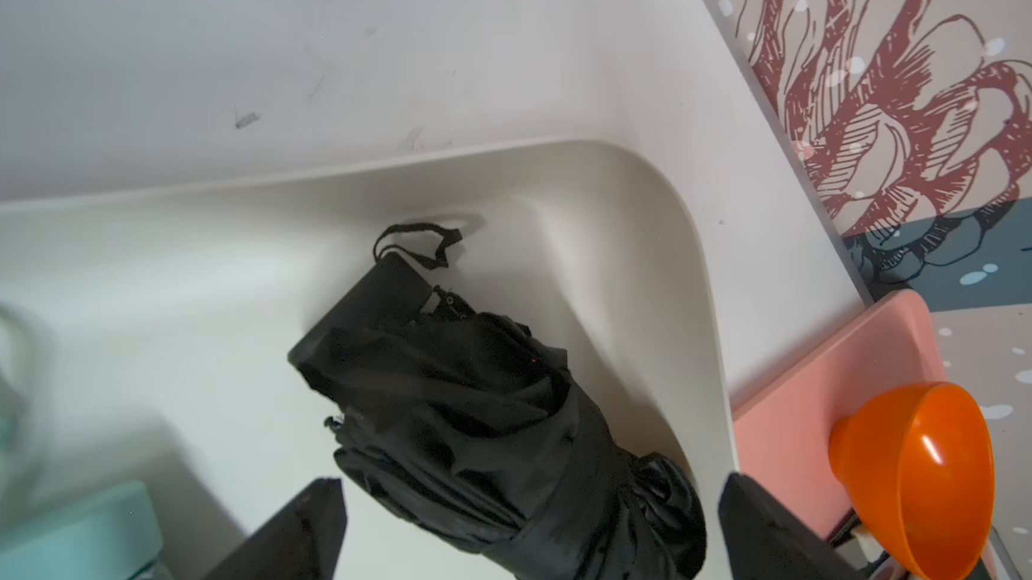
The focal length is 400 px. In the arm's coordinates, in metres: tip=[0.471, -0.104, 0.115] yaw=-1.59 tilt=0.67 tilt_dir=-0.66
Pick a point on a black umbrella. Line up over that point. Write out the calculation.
Black umbrella: at (475, 436)
Spot straight below the gripper: (487, 444)
Error right in the image ≈ -0.003 m
Error up in the image ≈ 0.001 m
Image right, in the arm's axes = (cos(yaw), sin(yaw)) = (cos(-1.59), sin(-1.59)) = (-0.019, -1.000)
Image up, in the arm's axes = (-sin(yaw), cos(yaw)) = (1.000, -0.019)
Move = error right * image right + error up * image up = -0.003 * (-0.019, -1.000) + 0.001 * (1.000, -0.019) = (0.001, 0.003) m
Goal = tip + move = (0.471, -0.104) + (0.001, 0.003) = (0.472, -0.101) m
Distance to move = sqrt(0.001^2 + 0.003^2) = 0.003 m
Lined up before moving (within 0.02 m)? 0.003 < 0.02, so yes
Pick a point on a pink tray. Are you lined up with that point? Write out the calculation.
Pink tray: at (879, 355)
Spot straight below the gripper: (487, 444)
Error right in the image ≈ 0.335 m
Error up in the image ≈ -0.004 m
Image right, in the arm's axes = (cos(yaw), sin(yaw)) = (cos(-1.59), sin(-1.59)) = (-0.019, -1.000)
Image up, in the arm's axes = (-sin(yaw), cos(yaw)) = (1.000, -0.019)
Move = error right * image right + error up * image up = 0.335 * (-0.019, -1.000) + (-0.004) * (1.000, -0.019) = (-0.010, -0.335) m
Goal = tip + move = (0.471, -0.104) + (-0.010, -0.335) = (0.461, -0.439) m
Distance to move = sqrt((-0.010)^2 + (-0.335)^2) = 0.335 m
Lined up (within 0.02 m)? 0.335 >= 0.02, so no
